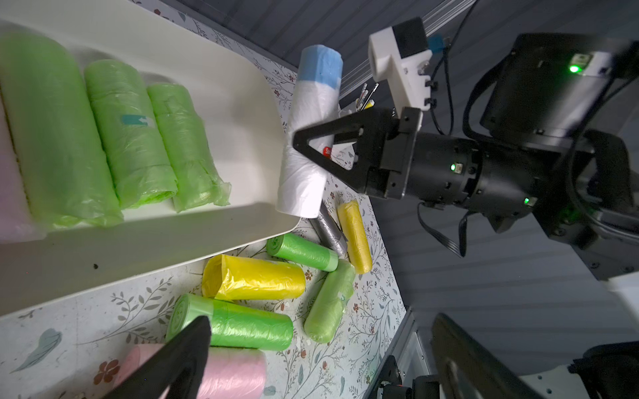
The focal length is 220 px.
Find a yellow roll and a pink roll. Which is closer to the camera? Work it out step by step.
Yellow roll: at (236, 277), depth ≈ 25.7 cm
Pink roll: at (234, 378), depth ≈ 22.6 cm
Compare the depths: 22.6 < 25.7
Closer: pink roll
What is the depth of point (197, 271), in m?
0.273
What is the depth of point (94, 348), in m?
0.192
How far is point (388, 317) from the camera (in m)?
0.604
